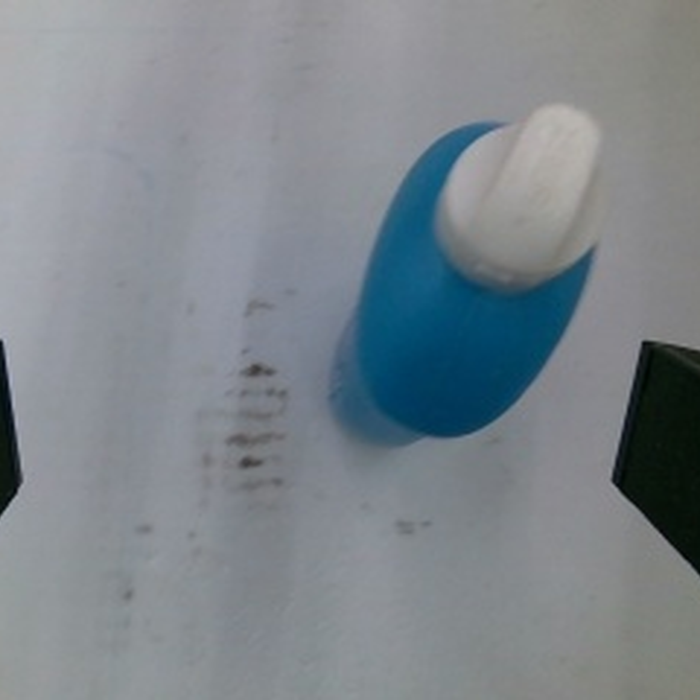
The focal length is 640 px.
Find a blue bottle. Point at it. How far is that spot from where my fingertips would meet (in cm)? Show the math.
Where the fingertips would meet: at (316, 361), depth ≈ 11.2 cm
Blue bottle: at (485, 240), depth ≈ 12.9 cm
Forward = object depth − fingertip depth = 12.9 − 11.2 = 1.7 cm
Right of the fingertips ≈ 3.6 cm
Down from the fingertips ≈ -2.4 cm
Distance = √(forward² + right² + down²) = √(1.7² + 3.6² + (-2.4)²) = 4.6 cm
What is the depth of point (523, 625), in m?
0.292
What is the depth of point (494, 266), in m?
0.132
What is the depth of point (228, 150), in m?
0.340
